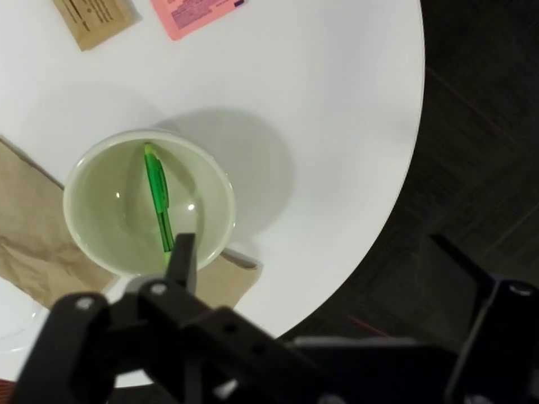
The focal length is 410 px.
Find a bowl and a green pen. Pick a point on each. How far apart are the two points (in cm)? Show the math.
Bowl: at (109, 209), depth ~ 35.9 cm
Green pen: at (154, 166), depth ~ 34.3 cm
Offset across the image ~ 5.5 cm
Depth offset = 35.9 - 34.3 = 1.6 cm
Total distance = sqrt(offset across the image**2 + depth offset**2) = sqrt(5.5**2 + 1.6**2) = 5.7 cm
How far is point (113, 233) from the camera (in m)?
0.356
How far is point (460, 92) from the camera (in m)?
1.217
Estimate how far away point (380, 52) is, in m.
0.338
